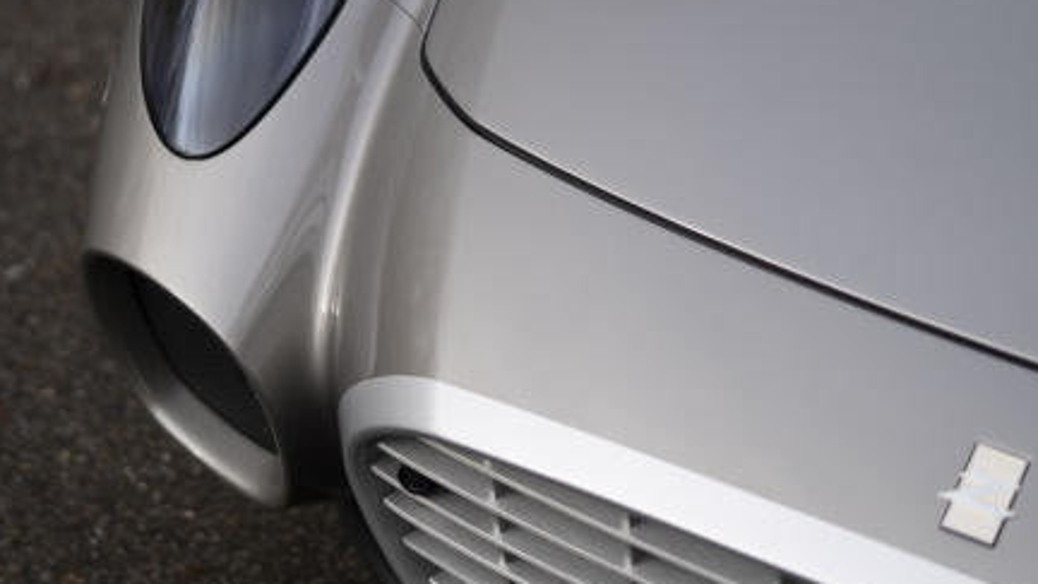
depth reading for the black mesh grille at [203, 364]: 7 feet
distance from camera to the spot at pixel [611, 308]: 6 feet
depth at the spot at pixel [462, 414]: 6 feet
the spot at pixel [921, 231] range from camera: 6 feet
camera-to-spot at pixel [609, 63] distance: 6 feet
